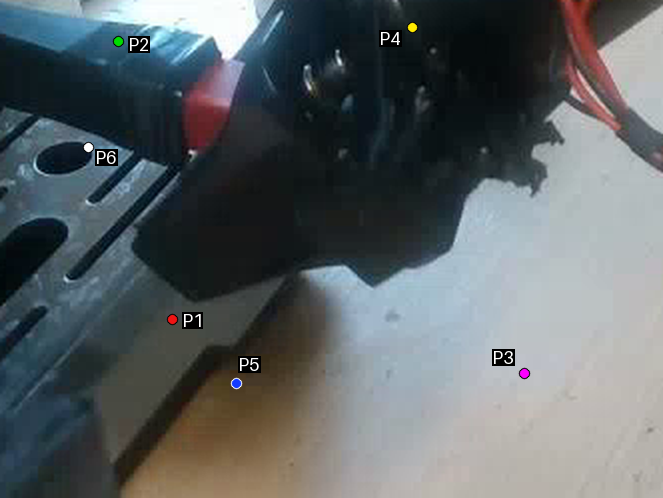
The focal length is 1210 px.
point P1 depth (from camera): 38.4cm
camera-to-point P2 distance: 28.8cm
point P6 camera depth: 43.0cm
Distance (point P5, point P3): 9.8cm
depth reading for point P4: 24.1cm
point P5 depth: 41.9cm
